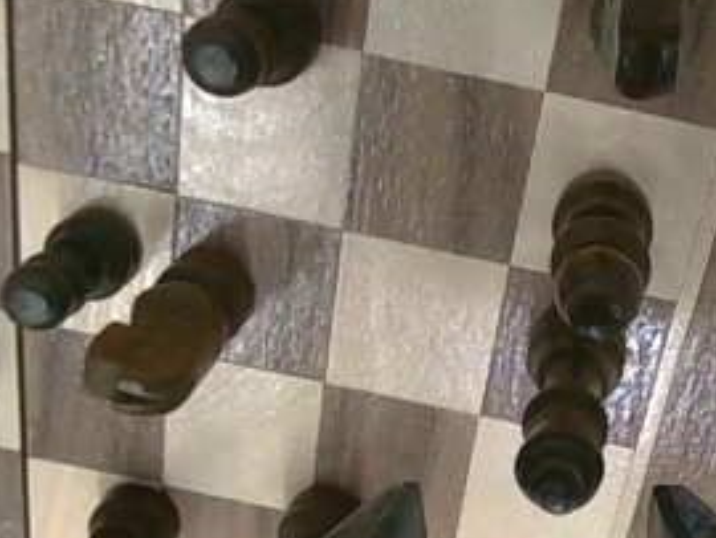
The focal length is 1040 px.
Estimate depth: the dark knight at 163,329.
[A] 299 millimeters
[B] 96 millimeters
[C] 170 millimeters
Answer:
C
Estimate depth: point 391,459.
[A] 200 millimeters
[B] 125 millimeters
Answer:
A
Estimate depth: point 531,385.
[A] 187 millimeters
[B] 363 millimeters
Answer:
A
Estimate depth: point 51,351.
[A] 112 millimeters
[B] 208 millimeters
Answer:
B
